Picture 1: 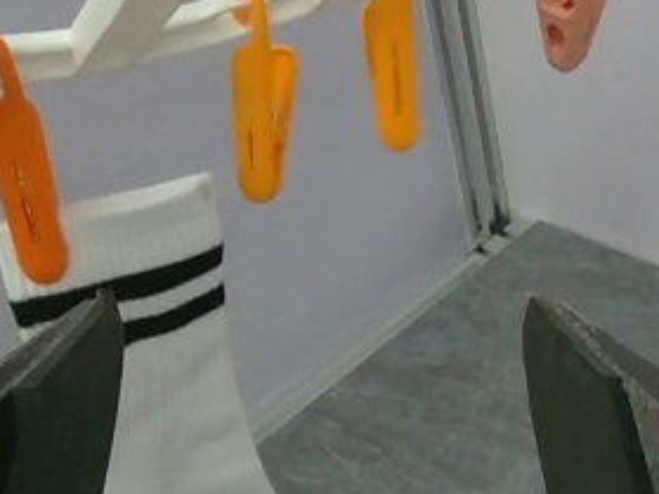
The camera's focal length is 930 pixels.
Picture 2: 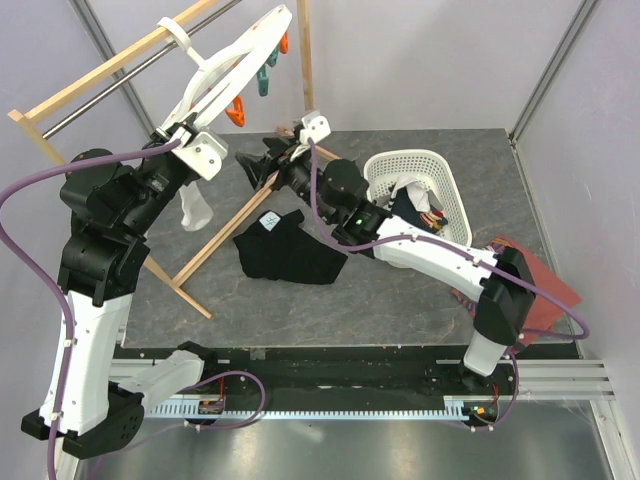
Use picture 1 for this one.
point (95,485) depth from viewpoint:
133 mm.
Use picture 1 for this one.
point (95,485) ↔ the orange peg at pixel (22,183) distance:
164 mm.
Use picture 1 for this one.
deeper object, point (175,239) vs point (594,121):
Point (594,121).
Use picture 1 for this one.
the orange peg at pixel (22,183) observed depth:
277 mm.
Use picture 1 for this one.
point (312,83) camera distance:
718 mm.
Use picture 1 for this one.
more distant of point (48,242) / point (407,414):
Point (407,414).
